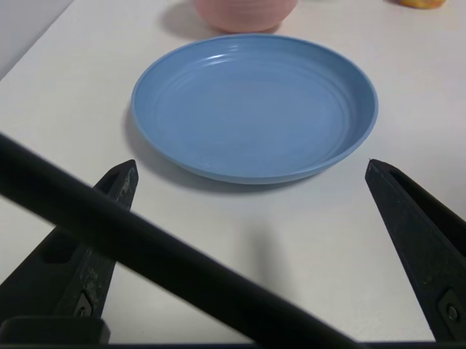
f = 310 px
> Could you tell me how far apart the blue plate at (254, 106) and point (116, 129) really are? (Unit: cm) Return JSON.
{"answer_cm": 12.5}
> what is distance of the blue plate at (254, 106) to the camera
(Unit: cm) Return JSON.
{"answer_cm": 28.6}
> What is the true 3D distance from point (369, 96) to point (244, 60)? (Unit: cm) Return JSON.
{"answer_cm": 13.4}
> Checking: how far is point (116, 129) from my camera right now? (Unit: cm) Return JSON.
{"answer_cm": 27.5}
